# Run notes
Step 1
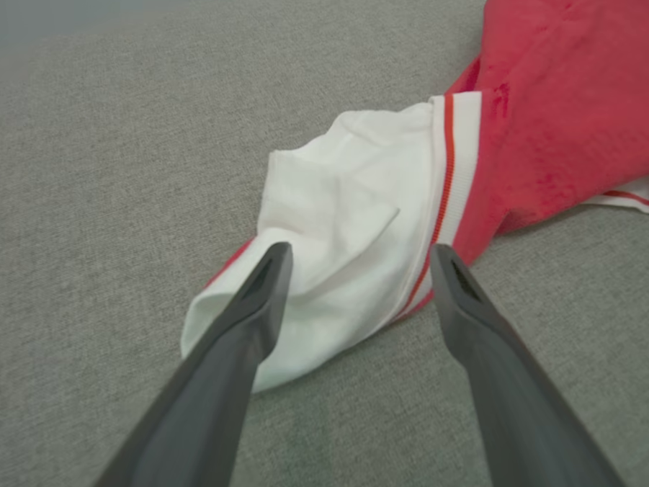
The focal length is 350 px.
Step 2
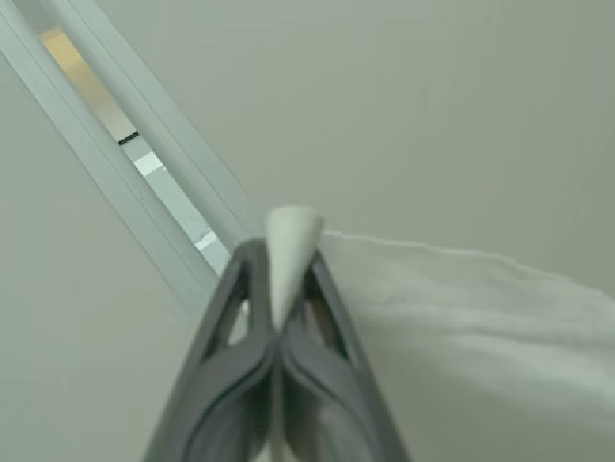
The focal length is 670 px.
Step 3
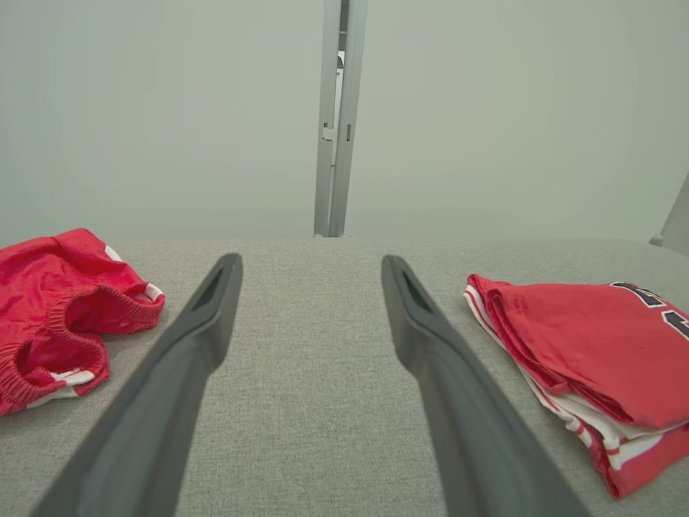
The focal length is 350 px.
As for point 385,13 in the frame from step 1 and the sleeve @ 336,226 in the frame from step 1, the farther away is point 385,13 in the frame from step 1.
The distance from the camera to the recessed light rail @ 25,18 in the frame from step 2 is 576 mm.
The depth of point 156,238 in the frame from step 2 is 503 mm.
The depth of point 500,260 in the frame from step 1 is 145 mm.
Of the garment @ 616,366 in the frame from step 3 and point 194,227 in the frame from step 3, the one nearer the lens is the garment @ 616,366 in the frame from step 3.
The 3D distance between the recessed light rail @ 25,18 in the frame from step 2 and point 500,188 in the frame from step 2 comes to 439 mm.
